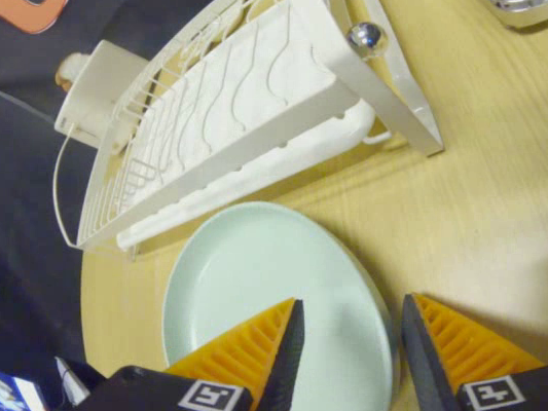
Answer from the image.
Measured point to point, the surface at (195, 170) and the surface at (84, 179) are 968 mm apart.
The distance from the camera to the surface at (331, 172) is 207 mm.
Given the surface at (467, 158) and the surface at (441, 38), the farther one from the lens is the surface at (441, 38).
The distance from the surface at (134, 332) to the surface at (441, 38) is 493 mm.
The z-distance from the camera to the surface at (134, 332) is 385 mm.
Between the surface at (221, 308) and the surface at (195, 170), the one that comes first in depth is the surface at (195, 170).
